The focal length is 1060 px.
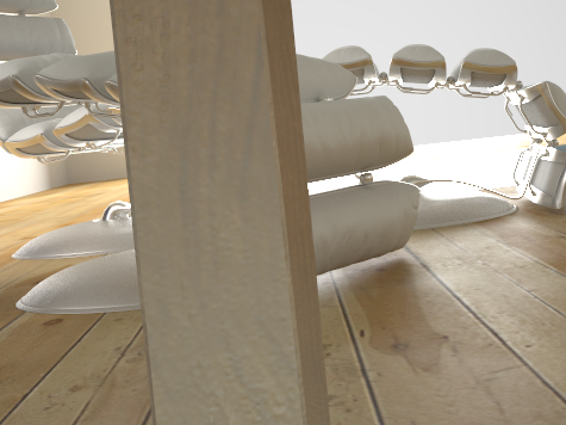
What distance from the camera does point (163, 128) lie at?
0.91ft

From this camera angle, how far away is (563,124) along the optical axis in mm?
2330

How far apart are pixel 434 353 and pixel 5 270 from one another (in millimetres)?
1583

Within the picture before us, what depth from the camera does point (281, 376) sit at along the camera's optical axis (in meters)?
0.28

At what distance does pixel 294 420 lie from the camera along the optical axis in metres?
0.28

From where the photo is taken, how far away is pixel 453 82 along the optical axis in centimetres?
247

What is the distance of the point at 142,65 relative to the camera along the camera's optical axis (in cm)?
28

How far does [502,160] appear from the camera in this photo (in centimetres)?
482

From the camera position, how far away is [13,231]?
3.82 metres

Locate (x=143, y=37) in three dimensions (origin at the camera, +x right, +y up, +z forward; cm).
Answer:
(-4, 5, 27)

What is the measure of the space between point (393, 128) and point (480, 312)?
1.92ft

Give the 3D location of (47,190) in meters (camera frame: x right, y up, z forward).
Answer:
(-1.65, 0.16, 7.49)

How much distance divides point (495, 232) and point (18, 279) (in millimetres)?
1014

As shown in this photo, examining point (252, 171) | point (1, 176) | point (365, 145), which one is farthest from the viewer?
point (1, 176)

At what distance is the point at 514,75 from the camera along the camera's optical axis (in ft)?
7.69

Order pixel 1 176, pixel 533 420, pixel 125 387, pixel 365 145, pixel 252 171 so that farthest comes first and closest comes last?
pixel 1 176 → pixel 365 145 → pixel 125 387 → pixel 533 420 → pixel 252 171

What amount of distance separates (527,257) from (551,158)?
2.20 ft

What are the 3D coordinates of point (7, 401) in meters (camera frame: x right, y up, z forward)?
(-0.30, -0.20, 1.19)

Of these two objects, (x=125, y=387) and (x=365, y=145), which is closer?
(x=125, y=387)

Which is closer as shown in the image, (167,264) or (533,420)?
(167,264)

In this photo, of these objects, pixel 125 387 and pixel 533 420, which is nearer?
pixel 533 420

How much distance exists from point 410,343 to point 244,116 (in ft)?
3.25

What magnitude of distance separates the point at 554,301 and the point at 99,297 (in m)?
0.75
